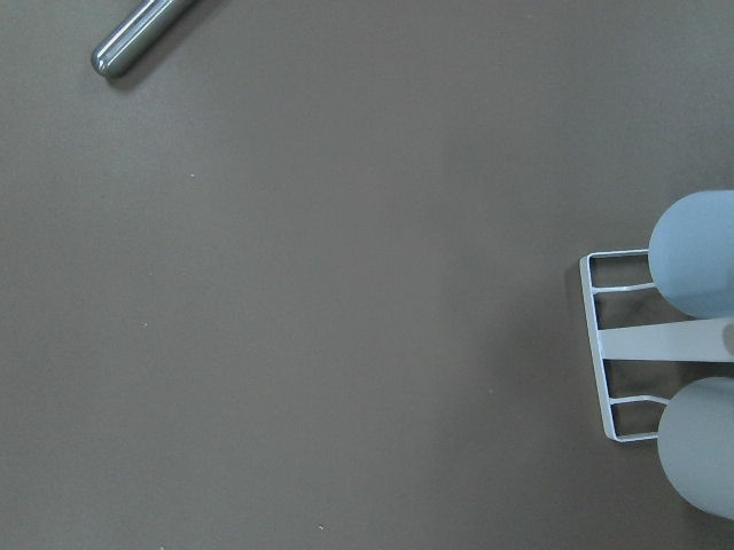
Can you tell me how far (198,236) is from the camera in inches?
15.57

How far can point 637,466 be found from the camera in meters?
0.37

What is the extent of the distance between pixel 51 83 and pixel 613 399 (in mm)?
481

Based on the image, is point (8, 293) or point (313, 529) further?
point (8, 293)

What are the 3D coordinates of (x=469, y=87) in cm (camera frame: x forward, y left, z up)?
(41.3, -7.9, 14.7)

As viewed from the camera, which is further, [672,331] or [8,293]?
[8,293]

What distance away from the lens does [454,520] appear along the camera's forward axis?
0.36 m

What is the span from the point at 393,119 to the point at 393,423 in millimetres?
226

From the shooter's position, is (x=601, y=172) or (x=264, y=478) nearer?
(x=264, y=478)

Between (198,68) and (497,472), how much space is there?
1.229ft

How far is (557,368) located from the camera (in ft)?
1.25

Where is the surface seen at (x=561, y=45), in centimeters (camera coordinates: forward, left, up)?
(41.8, -15.2, 18.3)

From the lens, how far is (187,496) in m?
0.37

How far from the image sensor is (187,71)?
0.42 metres

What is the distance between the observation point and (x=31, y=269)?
392mm

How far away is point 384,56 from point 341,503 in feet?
1.09

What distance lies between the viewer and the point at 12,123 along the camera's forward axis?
410 mm

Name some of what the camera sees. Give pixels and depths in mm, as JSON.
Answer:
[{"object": "metal tube", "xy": [137, 34], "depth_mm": 407}]
